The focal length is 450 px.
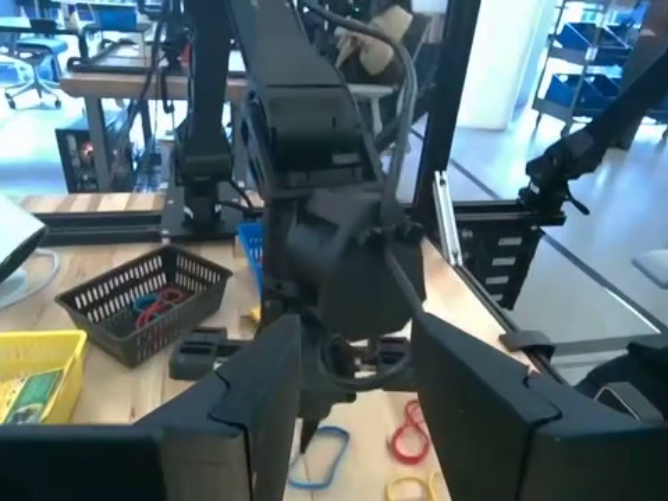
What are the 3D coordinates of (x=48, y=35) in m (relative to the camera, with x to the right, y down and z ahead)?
(-2.138, -1.608, 3.283)

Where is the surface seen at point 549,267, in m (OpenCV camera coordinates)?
(1.126, 0.092, 2.388)

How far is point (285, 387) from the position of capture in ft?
0.26

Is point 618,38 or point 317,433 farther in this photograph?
point 618,38

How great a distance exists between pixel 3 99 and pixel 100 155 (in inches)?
112.66

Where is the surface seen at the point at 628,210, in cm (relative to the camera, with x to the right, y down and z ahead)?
(203.7, -27.4, 315.9)

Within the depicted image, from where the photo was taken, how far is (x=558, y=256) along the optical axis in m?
2.50

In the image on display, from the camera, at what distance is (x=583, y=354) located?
1.81 meters

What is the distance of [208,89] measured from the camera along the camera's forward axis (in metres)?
0.53

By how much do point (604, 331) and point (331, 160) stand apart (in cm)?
206.8

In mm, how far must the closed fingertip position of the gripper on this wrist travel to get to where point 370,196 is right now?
129

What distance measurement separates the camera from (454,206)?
818 mm

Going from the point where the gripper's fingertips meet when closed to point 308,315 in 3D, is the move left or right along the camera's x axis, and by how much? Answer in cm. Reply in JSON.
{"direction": "left", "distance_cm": 2.4}

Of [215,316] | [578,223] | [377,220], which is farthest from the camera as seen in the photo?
[578,223]

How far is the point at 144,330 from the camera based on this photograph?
0.43m

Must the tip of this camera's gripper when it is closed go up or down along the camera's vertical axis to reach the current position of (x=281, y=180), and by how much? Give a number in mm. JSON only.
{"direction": "up", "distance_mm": 61}

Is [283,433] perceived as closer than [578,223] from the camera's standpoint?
Yes

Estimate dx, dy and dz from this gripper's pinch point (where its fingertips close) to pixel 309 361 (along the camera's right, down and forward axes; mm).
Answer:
(-22, 47, 162)

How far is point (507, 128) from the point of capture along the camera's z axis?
14.481 ft

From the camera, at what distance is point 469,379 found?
7.6cm

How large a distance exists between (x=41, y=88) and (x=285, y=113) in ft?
14.32

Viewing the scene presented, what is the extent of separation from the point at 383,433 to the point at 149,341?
24.7cm

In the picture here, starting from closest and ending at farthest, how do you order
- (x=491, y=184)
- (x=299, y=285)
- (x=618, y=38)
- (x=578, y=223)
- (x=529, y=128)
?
1. (x=299, y=285)
2. (x=578, y=223)
3. (x=491, y=184)
4. (x=618, y=38)
5. (x=529, y=128)

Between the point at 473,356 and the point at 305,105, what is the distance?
0.736ft

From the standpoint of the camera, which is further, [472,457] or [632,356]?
[632,356]

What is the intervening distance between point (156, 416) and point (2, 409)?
39.0 cm

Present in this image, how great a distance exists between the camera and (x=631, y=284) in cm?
231.2
